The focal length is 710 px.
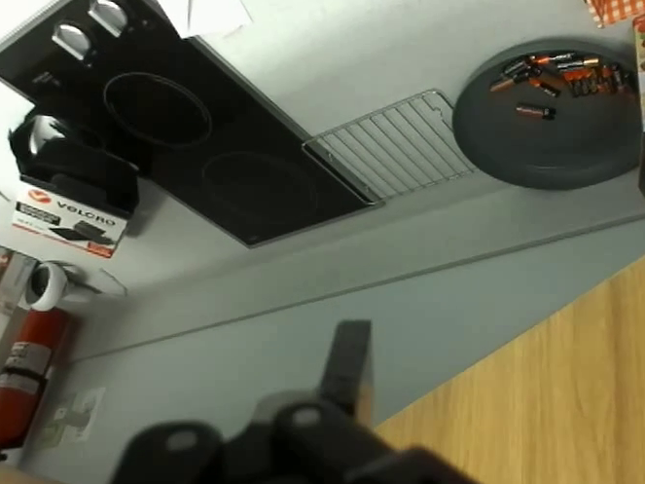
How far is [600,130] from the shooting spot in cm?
90.0

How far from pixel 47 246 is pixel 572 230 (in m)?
1.076

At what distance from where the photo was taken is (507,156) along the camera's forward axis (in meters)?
0.974

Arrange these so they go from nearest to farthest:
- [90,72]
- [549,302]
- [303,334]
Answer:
[549,302]
[90,72]
[303,334]

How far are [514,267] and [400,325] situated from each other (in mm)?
213

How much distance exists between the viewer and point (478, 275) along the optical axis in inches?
41.22

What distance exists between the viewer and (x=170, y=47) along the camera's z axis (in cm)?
97.2

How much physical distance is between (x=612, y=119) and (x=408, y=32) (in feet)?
0.935

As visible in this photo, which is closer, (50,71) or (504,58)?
(504,58)

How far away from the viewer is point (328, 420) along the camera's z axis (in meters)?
0.115

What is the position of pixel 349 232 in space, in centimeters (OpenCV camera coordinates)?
(5.0, -1.7, 127.4)

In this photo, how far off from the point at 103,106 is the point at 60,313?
3.080ft

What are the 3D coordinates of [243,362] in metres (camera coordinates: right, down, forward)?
(-0.144, 0.227, 1.366)

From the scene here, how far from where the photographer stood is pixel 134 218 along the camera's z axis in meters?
1.408

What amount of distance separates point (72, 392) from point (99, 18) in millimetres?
1063

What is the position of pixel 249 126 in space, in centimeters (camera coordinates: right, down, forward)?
(-10.5, -17.1, 108.2)

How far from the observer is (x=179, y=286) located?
5.321 feet

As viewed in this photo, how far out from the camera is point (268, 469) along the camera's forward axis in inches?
4.45

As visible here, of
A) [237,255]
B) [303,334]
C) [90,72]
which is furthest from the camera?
[237,255]

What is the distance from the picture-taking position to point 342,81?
96.8cm

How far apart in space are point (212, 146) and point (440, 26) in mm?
435

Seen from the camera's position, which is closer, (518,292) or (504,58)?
(504,58)
